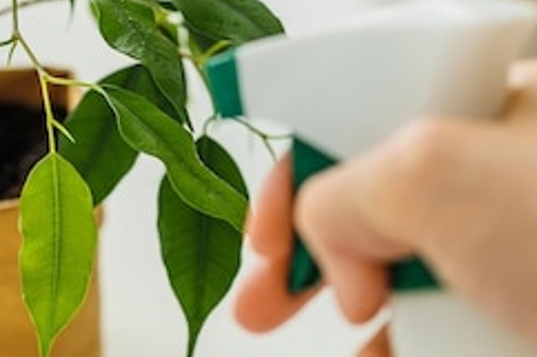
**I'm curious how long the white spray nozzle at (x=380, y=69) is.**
About 99 mm, I think.

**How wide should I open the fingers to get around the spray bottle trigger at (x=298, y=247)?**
Around 18 mm, I'd say.

